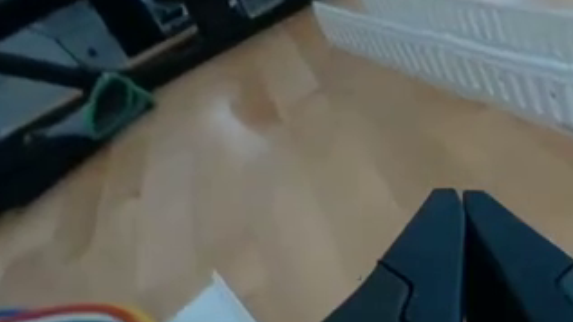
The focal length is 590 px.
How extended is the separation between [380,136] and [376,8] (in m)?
0.20

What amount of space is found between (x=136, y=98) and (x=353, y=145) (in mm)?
334

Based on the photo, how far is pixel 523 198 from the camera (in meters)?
0.30

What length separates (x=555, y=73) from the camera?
0.31 metres

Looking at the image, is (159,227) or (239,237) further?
(159,227)

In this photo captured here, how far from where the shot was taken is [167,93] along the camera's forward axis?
703mm

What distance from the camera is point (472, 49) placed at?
362 millimetres

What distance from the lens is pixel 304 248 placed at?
36.6 centimetres

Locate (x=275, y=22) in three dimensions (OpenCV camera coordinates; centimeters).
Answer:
(-1.1, -17.0, 72.8)

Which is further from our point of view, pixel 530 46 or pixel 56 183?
pixel 56 183

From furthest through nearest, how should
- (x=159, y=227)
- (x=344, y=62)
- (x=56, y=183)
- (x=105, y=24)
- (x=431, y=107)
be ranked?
(x=105, y=24), (x=56, y=183), (x=344, y=62), (x=159, y=227), (x=431, y=107)

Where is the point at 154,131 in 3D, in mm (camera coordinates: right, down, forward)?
(-130, -31, 631)

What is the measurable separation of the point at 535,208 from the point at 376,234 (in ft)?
0.30

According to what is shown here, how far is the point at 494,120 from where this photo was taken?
1.212 ft

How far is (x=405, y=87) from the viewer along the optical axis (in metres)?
0.46

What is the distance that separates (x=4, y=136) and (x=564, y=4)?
628 millimetres

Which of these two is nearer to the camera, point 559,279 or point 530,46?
point 559,279

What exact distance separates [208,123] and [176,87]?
148 mm

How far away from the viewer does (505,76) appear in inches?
13.69

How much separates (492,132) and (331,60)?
0.23 meters

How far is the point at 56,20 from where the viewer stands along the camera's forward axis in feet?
3.51

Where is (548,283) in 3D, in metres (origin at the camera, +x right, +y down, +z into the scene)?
(0.031, 0.015, 0.066)

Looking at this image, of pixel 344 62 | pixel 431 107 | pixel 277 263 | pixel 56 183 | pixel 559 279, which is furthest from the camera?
pixel 56 183
